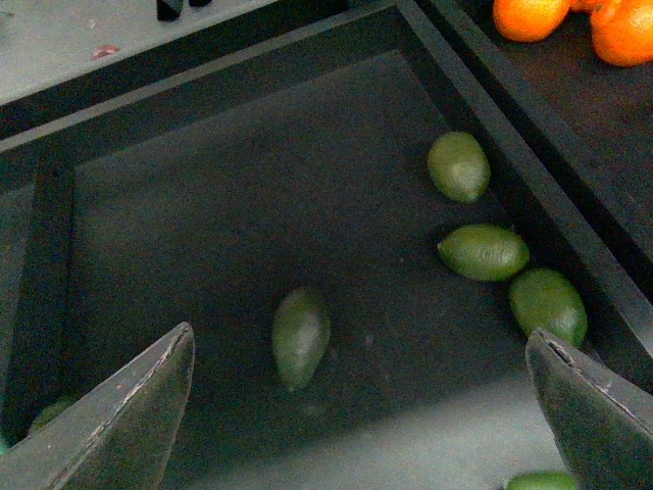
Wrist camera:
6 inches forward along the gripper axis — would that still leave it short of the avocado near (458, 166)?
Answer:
yes
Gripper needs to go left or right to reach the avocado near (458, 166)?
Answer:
right
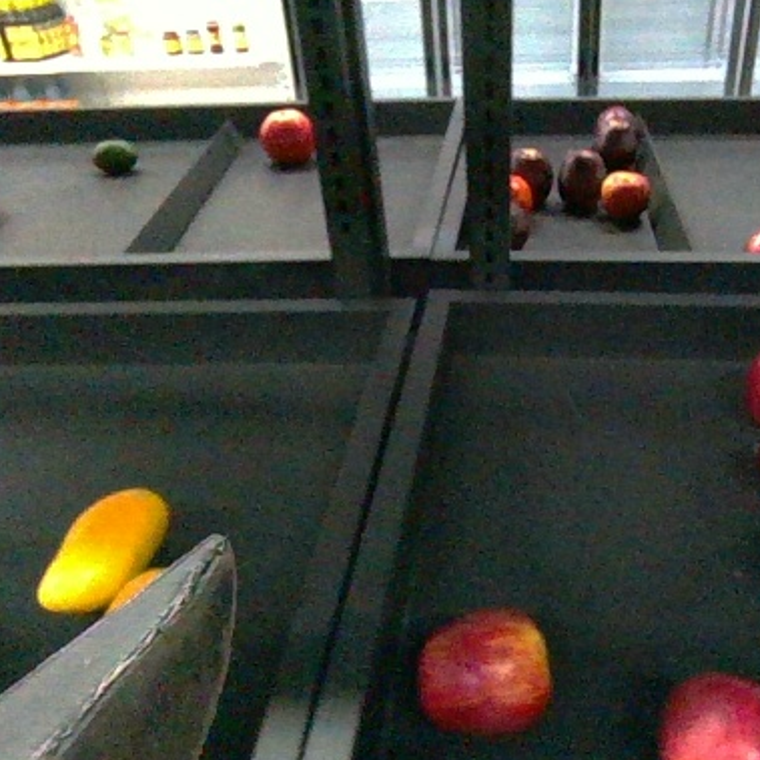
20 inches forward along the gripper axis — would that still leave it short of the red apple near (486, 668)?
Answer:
no
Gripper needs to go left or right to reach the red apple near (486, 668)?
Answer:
left
